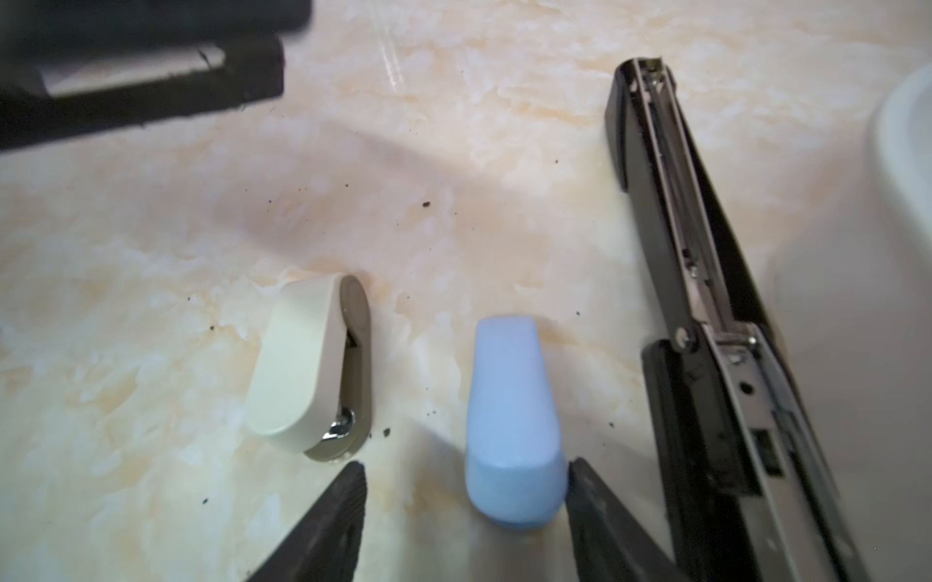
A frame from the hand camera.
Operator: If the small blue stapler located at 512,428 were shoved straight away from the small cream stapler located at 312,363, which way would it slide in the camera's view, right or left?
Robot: Right.
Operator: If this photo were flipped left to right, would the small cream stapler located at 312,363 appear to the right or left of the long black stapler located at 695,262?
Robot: Right.
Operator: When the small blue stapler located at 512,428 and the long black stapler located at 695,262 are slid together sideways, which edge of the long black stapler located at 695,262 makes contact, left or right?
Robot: Left.
